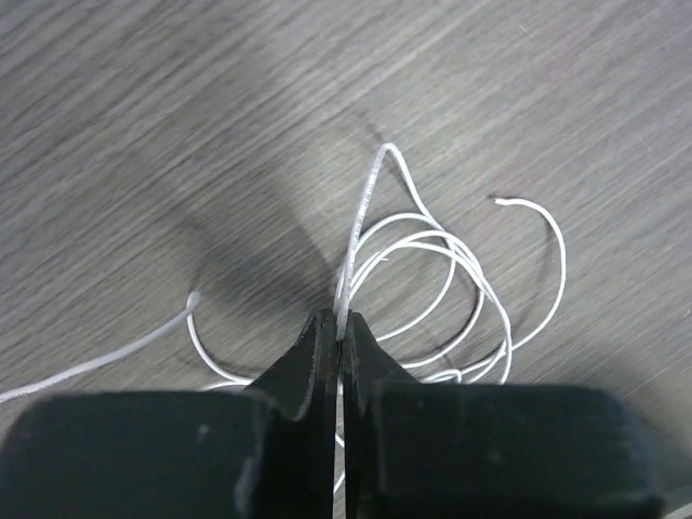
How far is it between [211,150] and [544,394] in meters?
0.115

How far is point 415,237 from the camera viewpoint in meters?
0.152

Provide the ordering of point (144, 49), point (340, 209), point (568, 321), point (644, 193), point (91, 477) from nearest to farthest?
point (91, 477) → point (144, 49) → point (340, 209) → point (644, 193) → point (568, 321)

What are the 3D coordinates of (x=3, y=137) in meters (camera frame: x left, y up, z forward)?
(0.090, 0.033, 0.110)

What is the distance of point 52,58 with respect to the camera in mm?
106

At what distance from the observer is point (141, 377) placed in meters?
0.150

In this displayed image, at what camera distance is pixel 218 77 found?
117 millimetres

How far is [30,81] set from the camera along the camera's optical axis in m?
0.107

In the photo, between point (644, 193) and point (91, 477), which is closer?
point (91, 477)

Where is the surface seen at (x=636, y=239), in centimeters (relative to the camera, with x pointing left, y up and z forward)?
(-12.4, 1.0, 18.0)

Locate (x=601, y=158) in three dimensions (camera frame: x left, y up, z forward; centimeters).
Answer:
(-9.6, 3.9, 15.8)

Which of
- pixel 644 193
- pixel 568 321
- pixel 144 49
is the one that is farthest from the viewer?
pixel 568 321

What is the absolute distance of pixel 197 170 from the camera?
126 millimetres

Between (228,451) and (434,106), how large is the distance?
0.416 feet

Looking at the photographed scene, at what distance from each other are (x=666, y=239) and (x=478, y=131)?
111mm

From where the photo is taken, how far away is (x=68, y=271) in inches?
5.07

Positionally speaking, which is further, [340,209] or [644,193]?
[644,193]

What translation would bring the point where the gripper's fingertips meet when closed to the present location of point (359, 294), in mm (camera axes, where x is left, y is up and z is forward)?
(-8, 6, 8)

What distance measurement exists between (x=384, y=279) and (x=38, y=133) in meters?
0.114

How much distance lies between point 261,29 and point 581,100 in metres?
0.110

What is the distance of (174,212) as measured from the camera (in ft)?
0.423

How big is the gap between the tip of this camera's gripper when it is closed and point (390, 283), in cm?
2.4

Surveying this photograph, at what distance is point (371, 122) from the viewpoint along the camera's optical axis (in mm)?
132

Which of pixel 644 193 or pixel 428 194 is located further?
pixel 644 193

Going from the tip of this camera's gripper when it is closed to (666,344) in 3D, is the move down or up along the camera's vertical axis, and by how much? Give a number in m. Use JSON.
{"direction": "down", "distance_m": 0.024}

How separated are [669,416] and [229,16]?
30.0 centimetres

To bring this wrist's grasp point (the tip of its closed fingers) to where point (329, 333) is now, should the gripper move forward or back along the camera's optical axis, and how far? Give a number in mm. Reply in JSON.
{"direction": "back", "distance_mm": 38}
